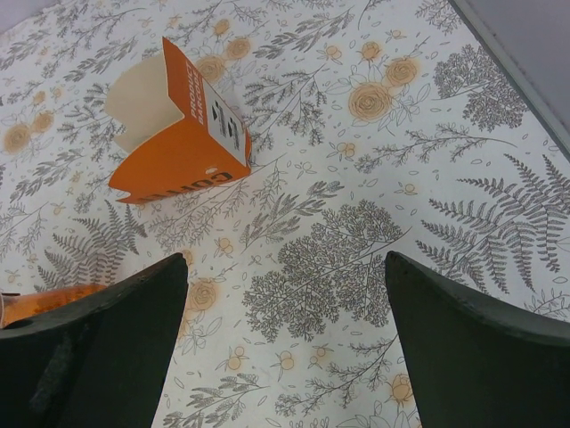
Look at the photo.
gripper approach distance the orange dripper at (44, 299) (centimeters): 5.9
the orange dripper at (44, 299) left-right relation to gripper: left
